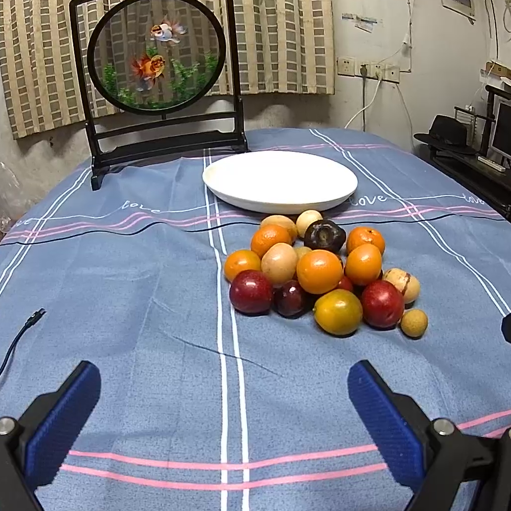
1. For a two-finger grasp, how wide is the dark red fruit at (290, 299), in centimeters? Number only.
3.1
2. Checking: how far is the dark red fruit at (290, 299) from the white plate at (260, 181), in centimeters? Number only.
31.7
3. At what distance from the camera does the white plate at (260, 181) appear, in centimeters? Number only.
51.7
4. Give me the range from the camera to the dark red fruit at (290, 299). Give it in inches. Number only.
10.3
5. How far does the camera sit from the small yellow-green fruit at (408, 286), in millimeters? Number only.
248
